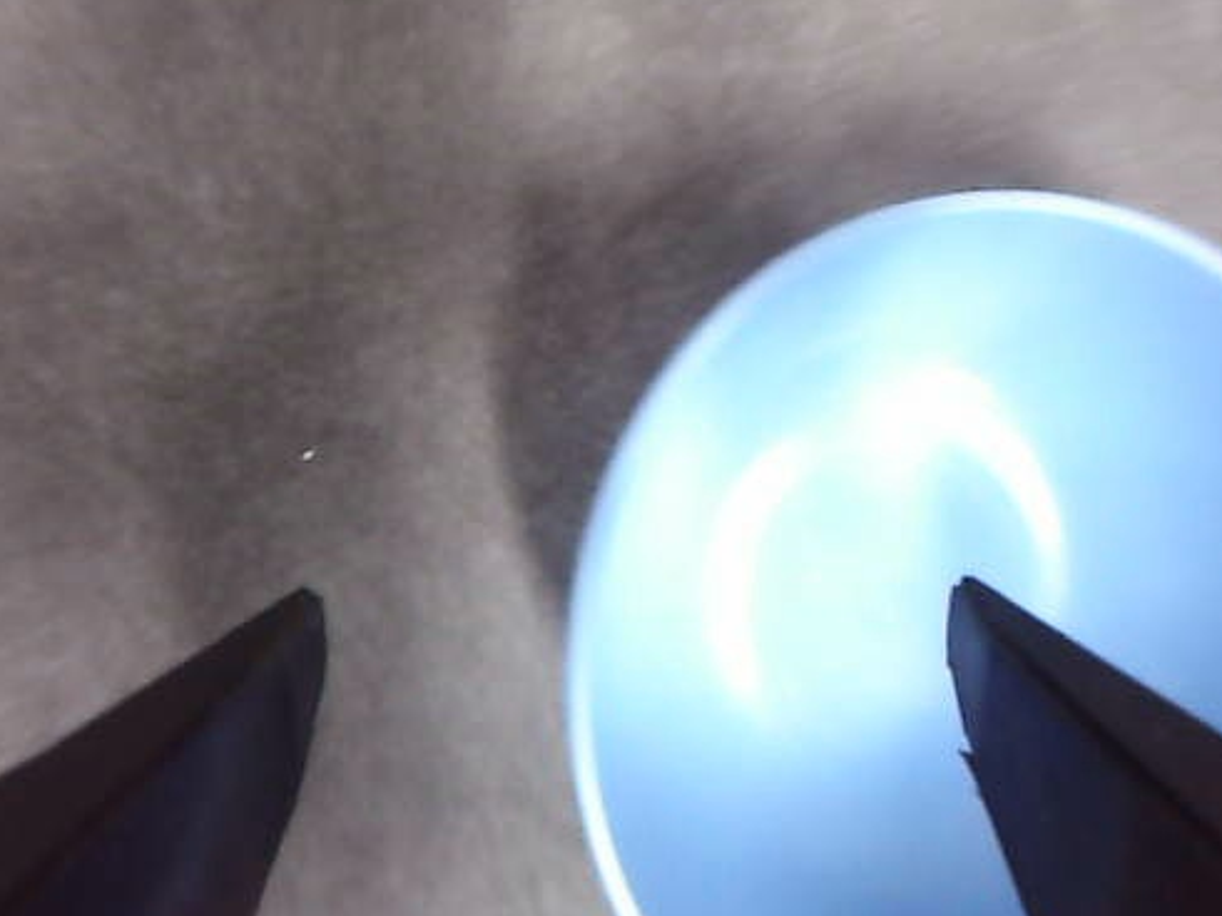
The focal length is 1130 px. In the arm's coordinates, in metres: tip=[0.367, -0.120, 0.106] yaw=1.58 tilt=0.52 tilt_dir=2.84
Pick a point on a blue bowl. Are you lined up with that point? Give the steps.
Blue bowl: pixel (1039, 394)
Where the gripper would land: (602, 591)
Offset right in the picture ≈ 0.082 m
Offset up in the picture ≈ 0.031 m
Picture right, in the arm's axes = (cos(yaw), sin(yaw)) = (cos(1.58), sin(1.58)) = (-0.009, 1.000)
Picture up, in the arm's axes = (-sin(yaw), cos(yaw)) = (-1.000, -0.009)
Move = offset right × picture right + offset up × picture up = 0.082 × (-0.009, 1.000) + 0.031 × (-1.000, -0.009) = (-0.032, 0.082) m
Goal = tip + move = (0.367, -0.120) + (-0.032, 0.082) = (0.335, -0.038) m
Length of the move = √((-0.032)² + 0.082²) = 0.088 m
Lined up (within 0.02 m)? 0.088 ≥ 0.02, so no
